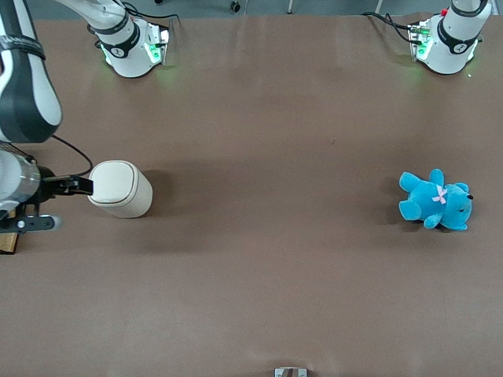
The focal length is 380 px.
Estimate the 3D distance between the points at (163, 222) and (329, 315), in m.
0.54
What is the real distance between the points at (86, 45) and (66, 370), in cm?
104.7
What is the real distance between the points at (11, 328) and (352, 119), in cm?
113.0
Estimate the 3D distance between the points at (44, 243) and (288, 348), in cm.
75.2
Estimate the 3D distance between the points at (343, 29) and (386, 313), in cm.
95.3
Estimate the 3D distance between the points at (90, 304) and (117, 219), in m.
0.24
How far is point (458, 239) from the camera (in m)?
1.08
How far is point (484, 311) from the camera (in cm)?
100.7
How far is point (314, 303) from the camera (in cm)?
102.3
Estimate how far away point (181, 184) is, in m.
1.16
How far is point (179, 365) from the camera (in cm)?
97.9
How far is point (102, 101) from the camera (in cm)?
126.1
